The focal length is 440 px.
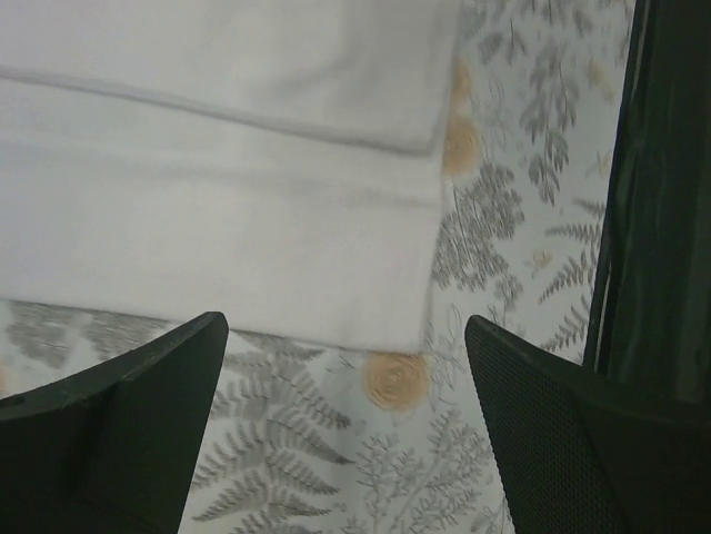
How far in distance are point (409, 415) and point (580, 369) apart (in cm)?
17.4

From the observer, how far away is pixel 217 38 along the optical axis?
26.7 cm

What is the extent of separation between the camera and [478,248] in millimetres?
268

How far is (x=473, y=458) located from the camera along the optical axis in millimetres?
258

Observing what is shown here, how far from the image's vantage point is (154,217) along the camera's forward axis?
25.6cm

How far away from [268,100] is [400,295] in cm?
14.3

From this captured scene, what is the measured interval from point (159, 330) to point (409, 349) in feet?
0.481

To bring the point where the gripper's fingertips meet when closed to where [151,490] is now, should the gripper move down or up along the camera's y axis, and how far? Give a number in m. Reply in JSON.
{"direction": "down", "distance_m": 0.031}

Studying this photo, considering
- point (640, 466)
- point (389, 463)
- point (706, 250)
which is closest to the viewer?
point (640, 466)

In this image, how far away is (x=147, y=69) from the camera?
26.2cm

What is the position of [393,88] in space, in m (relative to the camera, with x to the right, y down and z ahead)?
(0.030, -0.114, 0.272)

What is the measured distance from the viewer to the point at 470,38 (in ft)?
0.914

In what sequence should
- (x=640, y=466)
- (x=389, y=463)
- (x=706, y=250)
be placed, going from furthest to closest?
(x=706, y=250) → (x=389, y=463) → (x=640, y=466)

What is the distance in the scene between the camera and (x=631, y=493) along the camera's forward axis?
2.48 inches

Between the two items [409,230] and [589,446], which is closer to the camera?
[589,446]

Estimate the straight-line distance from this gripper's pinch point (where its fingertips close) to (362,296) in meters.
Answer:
0.112

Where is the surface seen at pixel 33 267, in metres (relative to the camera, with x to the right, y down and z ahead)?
(-0.181, -0.002, 0.249)

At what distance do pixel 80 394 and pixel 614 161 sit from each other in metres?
0.313

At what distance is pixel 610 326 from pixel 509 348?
204 mm

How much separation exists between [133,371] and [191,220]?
0.586 feet

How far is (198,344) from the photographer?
0.407 feet

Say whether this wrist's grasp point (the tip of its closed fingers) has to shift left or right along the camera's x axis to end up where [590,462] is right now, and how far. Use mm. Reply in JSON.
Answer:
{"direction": "right", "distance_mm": 43}

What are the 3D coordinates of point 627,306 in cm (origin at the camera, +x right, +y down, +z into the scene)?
(17.7, 2.2, 27.2)

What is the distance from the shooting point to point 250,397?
0.252 metres

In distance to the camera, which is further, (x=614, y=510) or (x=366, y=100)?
(x=366, y=100)

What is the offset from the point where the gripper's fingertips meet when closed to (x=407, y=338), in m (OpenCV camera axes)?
(0.037, 0.022, 0.111)

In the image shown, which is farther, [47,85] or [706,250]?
[706,250]
